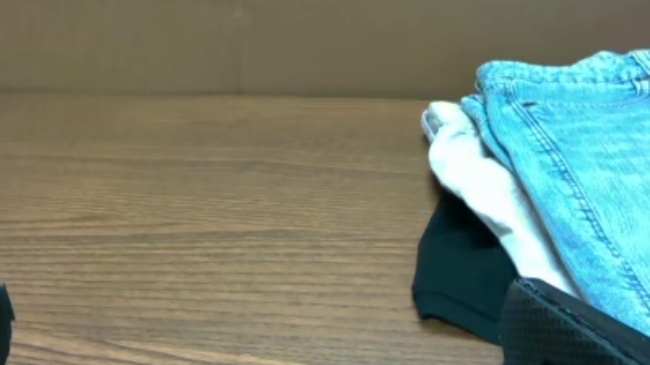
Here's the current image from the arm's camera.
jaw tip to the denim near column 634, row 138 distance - 14.7 inches
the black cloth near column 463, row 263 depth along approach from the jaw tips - 7.9 inches
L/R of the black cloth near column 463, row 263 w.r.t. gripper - Right
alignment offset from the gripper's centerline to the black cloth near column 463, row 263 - Right 5.3 inches, then down 6.3 inches
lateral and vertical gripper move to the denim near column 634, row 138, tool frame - Right 10.2 inches, then down 3.7 inches
